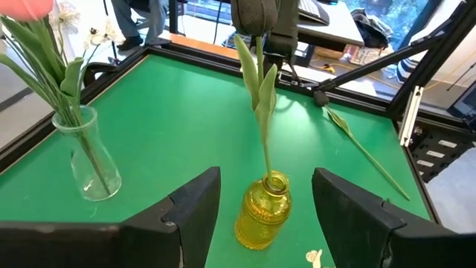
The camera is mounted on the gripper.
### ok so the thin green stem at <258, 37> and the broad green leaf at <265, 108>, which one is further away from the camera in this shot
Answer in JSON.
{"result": "broad green leaf"}

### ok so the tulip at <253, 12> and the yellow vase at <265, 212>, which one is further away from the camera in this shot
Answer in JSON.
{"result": "yellow vase"}

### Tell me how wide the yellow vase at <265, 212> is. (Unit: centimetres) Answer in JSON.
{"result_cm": 5.7}

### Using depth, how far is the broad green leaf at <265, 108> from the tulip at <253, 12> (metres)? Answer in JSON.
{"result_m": 0.079}

